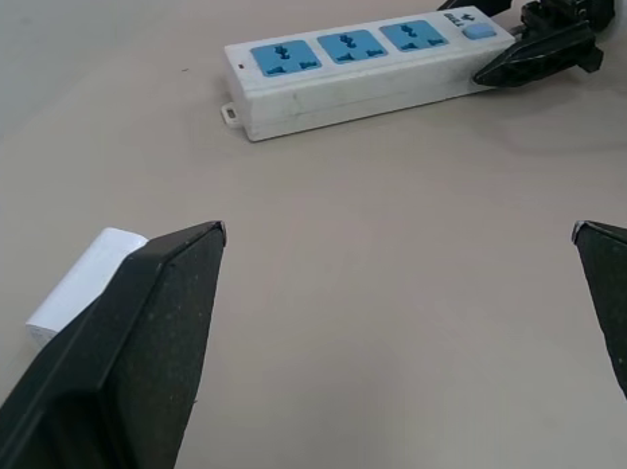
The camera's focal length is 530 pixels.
**Question:** Excluding the object nearer the right edge of the view, which one remains, the power strip or the charger?
**Answer:** the charger

**Question:** If you stood in front of the camera, facing it, which way, right or left, would you turn your head to look straight at the charger?
**Answer:** right

**Question:** Suppose the picture is drawn on a screen starting at its top row. Which shows up first, the power strip or the charger?
**Answer:** the power strip

**Question:** If the camera may only move in a straight line, which of the charger or the power strip is the longer trip to bump?
**Answer:** the power strip

